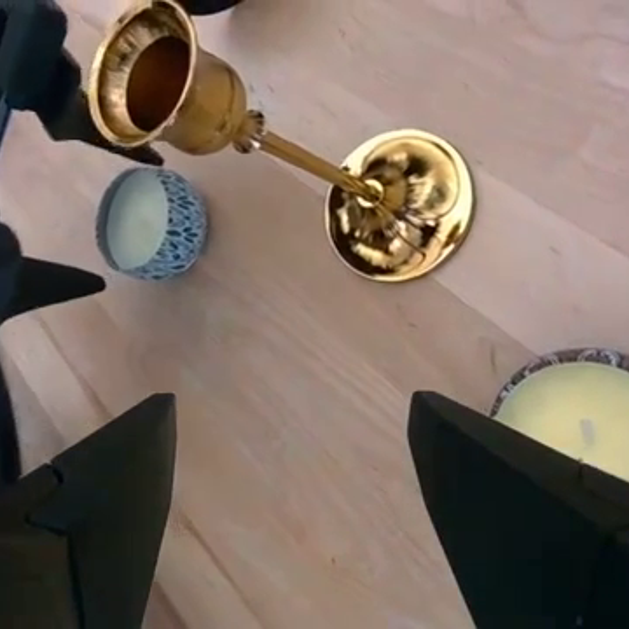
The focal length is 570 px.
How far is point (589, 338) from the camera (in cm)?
20.7
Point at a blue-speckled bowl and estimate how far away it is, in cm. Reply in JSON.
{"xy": [177, 252], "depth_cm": 30.7}
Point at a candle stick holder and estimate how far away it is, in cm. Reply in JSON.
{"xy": [166, 88], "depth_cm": 13.3}
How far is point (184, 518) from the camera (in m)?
0.324
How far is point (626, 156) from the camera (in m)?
0.203
